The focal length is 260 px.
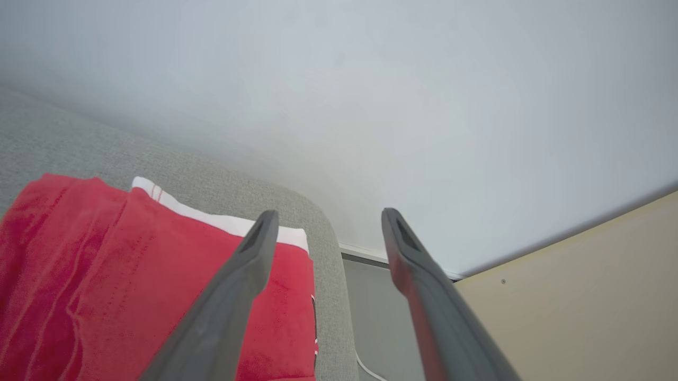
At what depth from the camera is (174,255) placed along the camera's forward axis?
167 millimetres

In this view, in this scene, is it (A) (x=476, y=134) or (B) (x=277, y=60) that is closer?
(B) (x=277, y=60)

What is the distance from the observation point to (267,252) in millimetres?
93

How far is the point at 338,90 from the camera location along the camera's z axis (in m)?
0.337

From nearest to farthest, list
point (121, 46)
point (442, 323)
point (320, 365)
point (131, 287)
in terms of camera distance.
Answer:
point (442, 323), point (131, 287), point (320, 365), point (121, 46)

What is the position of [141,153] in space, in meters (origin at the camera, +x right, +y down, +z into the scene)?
(-0.178, -0.051, 0.229)

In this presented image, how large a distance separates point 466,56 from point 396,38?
95 millimetres

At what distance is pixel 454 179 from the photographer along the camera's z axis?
482 millimetres

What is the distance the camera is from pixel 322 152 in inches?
16.12

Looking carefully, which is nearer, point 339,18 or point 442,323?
point 442,323

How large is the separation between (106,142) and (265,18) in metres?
0.198

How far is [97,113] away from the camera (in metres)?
0.327

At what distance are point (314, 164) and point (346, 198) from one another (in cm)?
10.3

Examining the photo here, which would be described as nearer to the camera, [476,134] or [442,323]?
[442,323]

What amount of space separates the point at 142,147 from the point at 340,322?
0.790 ft

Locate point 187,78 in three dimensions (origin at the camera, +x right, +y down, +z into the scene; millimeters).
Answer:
(-185, -160, 308)

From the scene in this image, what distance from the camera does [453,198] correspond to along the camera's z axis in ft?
1.718

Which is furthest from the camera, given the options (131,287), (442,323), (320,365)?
(320,365)

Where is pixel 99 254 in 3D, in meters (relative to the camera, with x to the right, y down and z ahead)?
(-0.137, 0.026, 0.143)

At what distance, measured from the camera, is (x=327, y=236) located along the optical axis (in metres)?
0.311

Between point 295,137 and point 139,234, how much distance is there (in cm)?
26.3

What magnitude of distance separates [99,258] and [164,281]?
0.036 m

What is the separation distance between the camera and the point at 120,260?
14.7 centimetres
